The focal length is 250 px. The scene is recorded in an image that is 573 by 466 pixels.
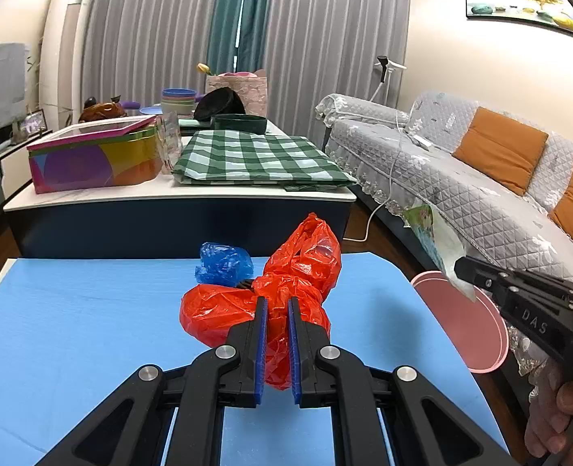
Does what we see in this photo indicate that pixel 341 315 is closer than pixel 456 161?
Yes

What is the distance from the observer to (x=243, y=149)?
0.449 m

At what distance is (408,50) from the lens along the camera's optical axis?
172.6cm

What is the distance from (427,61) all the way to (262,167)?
7.212 ft

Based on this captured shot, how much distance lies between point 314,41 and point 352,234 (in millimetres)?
1742

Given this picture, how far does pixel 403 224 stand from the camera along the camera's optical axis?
955 mm

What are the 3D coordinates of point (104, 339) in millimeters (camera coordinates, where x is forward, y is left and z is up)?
(202, 200, -116)

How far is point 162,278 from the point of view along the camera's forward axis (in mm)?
298

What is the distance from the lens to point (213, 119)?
54.5cm

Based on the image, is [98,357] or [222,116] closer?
[98,357]

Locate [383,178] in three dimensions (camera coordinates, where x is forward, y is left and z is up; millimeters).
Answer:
(1068, -443, 251)

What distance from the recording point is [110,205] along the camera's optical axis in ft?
0.887

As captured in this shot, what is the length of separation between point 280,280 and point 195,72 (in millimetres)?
2092

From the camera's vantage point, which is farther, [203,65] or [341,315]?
[203,65]

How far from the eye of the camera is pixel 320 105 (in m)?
1.643

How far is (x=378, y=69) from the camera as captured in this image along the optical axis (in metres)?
1.830

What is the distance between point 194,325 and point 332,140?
5.418 feet

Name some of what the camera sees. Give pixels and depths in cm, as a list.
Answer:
- blue bag (224, 263): 27.0 cm
- red bag (237, 313): 11.9 cm
